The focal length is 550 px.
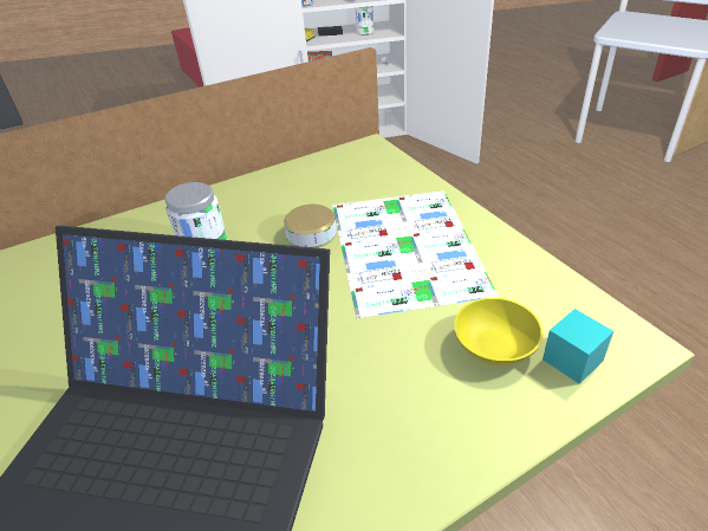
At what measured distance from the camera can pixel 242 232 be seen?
94.8 cm

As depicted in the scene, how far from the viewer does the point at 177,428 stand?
634 mm

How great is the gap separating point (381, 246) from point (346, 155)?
0.322 meters

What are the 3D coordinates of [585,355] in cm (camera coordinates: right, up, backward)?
(27.2, -10.6, -62.4)

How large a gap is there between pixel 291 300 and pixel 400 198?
0.455 m

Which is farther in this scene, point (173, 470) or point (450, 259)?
point (450, 259)

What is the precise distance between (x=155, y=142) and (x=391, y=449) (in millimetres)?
695

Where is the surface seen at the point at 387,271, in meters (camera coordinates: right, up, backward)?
(0.052, -0.009, -0.844)

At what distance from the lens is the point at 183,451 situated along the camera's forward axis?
2.002ft

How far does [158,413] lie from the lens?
2.140 feet

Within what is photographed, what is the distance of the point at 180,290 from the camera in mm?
634

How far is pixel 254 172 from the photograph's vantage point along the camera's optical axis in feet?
3.634

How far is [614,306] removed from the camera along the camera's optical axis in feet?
2.465

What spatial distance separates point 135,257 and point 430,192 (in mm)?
557

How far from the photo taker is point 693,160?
7.360ft
